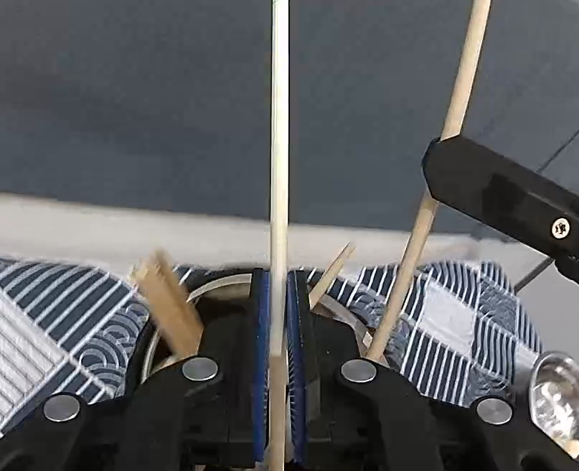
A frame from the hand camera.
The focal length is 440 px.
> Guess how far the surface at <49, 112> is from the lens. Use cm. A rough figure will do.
roughly 24 cm
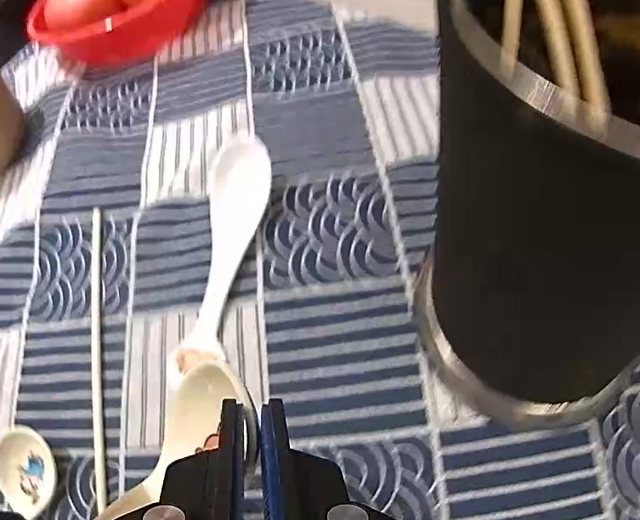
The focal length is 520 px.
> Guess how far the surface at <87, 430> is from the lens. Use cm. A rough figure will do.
roughly 23 cm
